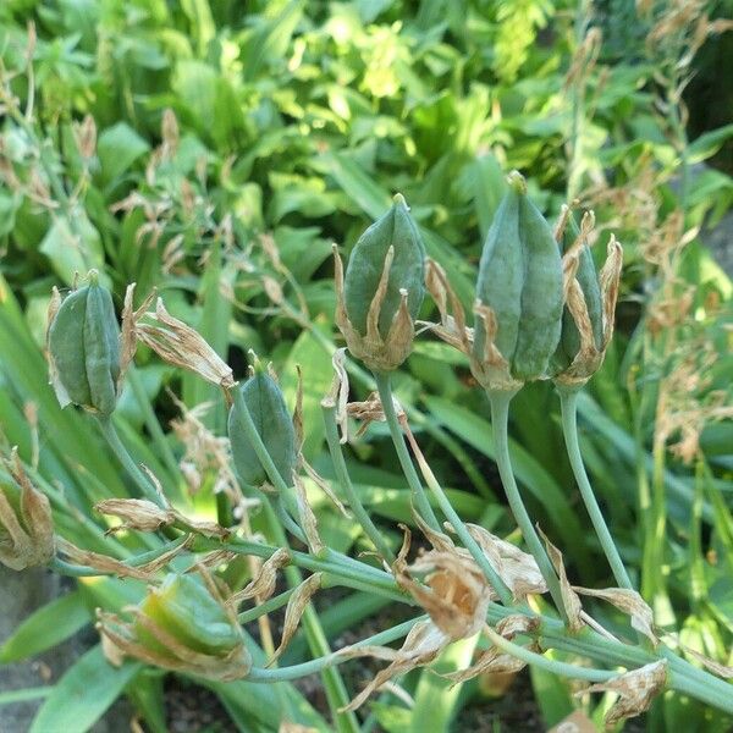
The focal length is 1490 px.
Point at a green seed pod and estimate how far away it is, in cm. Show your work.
Location: (516, 295)
Edge pixels: (511, 387), (523, 180)
Size in the image = sqrt((523 - 511)**2 + (387 - 180)**2) = 207 px
True size ~ 2.4 cm
Distance = focal length * true size / size in the image = 1490 * 2.4 / 207 = 17.3 cm
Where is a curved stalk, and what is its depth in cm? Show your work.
Location: (516, 495)
Edge pixels: (489, 392), (565, 619)
Size in the image = sqrt((565 - 489)**2 + (619 - 392)**2) = 239 px
True size ~ 3.0 cm
Distance = focal length * true size / size in the image = 1490 * 3.0 / 239 = 18.7 cm
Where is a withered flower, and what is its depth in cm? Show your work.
Location: (584, 302)
Edge pixels: (580, 386), (589, 211)
Size in the image = sqrt((589 - 580)**2 + (386 - 211)**2) = 175 px
True size ~ 2.2 cm
Distance = focal length * true size / size in the image = 1490 * 2.2 / 175 = 18.7 cm
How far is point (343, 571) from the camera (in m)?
0.191
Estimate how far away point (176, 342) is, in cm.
19.3
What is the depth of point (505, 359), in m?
0.176
